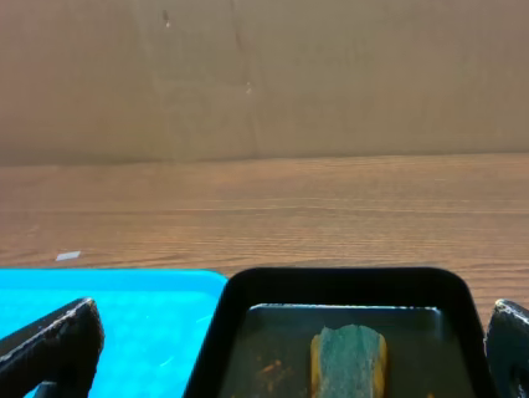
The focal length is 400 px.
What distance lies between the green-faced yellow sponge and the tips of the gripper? 20.6cm
